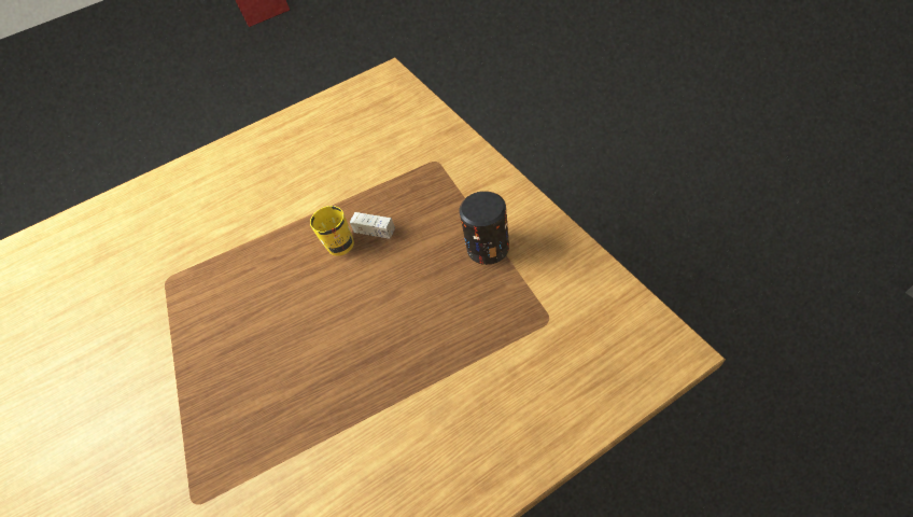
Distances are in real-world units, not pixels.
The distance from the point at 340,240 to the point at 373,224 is 6.5 centimetres.
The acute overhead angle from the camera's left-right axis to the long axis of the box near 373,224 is 18°.
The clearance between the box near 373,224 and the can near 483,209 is 14.5 centimetres.
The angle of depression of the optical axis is 53°.
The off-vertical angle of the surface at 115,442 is 90°.
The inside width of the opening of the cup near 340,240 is 5.7 centimetres.
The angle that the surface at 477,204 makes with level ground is 0°.
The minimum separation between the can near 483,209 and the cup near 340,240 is 20.8 centimetres.
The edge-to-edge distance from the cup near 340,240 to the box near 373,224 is 0.7 centimetres.
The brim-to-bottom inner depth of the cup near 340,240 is 7.0 centimetres.
